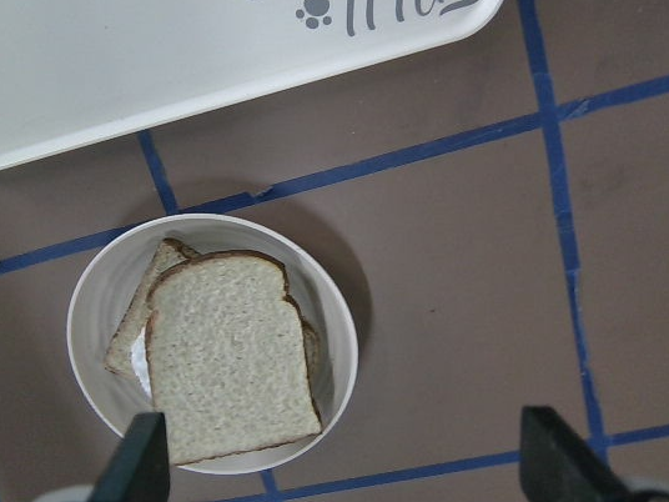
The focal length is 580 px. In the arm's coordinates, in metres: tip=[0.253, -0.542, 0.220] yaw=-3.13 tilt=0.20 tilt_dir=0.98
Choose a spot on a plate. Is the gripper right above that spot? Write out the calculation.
Plate: pixel (338, 326)
Going straight down, the gripper lands at: (355, 214)
Gap right in the image ≈ -0.011 m
Gap up in the image ≈ -0.074 m
Image right, in the arm's axes = (cos(yaw), sin(yaw)) = (cos(-3.13), sin(-3.13)) = (-1.000, -0.012)
Image up, in the arm's axes = (-sin(yaw), cos(yaw)) = (0.012, -1.000)
Move = gap right * image right + gap up * image up = -0.011 * (-1.000, -0.012) + (-0.074) * (0.012, -1.000) = (0.010, 0.074) m
Goal = tip + move = (0.253, -0.542) + (0.010, 0.074) = (0.263, -0.468) m
Distance to move = sqrt(0.010^2 + 0.074^2) = 0.075 m
Lined up (within 0.02 m)? 0.075 >= 0.02, so no
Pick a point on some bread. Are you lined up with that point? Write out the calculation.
Bread: pixel (226, 376)
Going straight down, the gripper lands at: (355, 214)
Gap right in the image ≈ -0.082 m
Gap up in the image ≈ -0.098 m
Image right, in the arm's axes = (cos(yaw), sin(yaw)) = (cos(-3.13), sin(-3.13)) = (-1.000, -0.012)
Image up, in the arm's axes = (-sin(yaw), cos(yaw)) = (0.012, -1.000)
Move = gap right * image right + gap up * image up = -0.082 * (-1.000, -0.012) + (-0.098) * (0.012, -1.000) = (0.081, 0.099) m
Goal = tip + move = (0.253, -0.542) + (0.081, 0.099) = (0.334, -0.443) m
Distance to move = sqrt(0.081^2 + 0.099^2) = 0.128 m
Lined up (within 0.02 m)? 0.128 >= 0.02, so no
